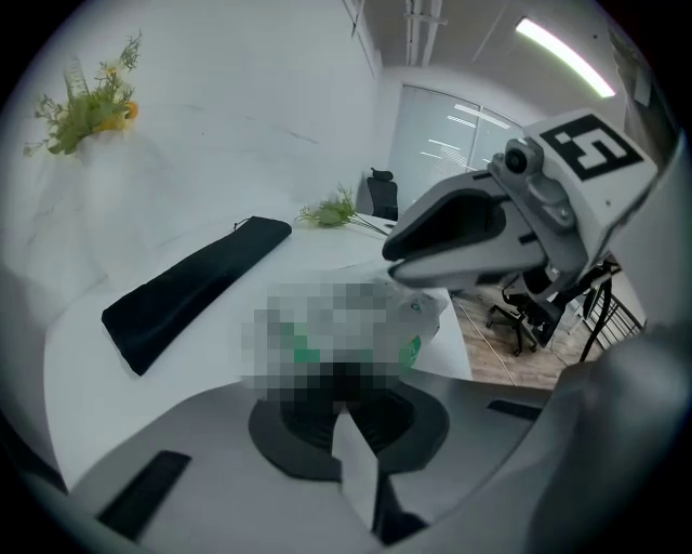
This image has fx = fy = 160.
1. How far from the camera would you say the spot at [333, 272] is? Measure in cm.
~24.9 cm
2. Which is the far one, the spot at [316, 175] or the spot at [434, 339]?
the spot at [316, 175]
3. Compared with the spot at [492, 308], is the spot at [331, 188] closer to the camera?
yes
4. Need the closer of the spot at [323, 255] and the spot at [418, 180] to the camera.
the spot at [323, 255]
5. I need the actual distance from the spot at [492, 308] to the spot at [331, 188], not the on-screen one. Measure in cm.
~219.0 cm
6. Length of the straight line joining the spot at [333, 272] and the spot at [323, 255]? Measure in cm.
~5.9 cm
